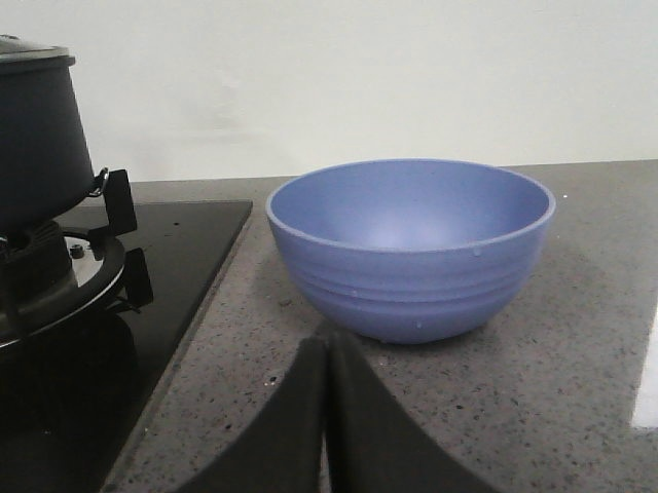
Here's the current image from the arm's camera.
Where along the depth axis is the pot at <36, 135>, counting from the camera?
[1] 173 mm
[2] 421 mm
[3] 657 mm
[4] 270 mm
4
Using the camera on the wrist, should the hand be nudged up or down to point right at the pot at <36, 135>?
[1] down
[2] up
2
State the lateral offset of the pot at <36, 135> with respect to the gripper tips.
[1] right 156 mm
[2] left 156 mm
2
